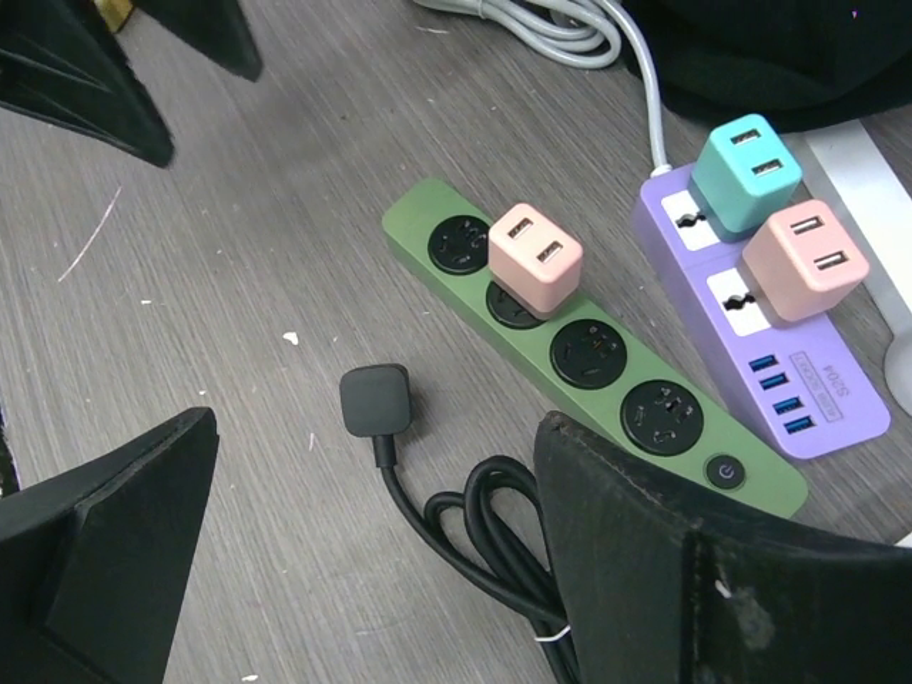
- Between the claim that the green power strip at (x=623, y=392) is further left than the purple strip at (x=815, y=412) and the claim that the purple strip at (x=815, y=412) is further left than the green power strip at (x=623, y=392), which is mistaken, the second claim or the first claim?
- the second claim
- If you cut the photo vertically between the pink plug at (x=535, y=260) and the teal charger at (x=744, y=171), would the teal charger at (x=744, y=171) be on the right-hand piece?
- yes
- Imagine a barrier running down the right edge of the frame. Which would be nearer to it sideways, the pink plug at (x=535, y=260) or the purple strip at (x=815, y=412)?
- the purple strip
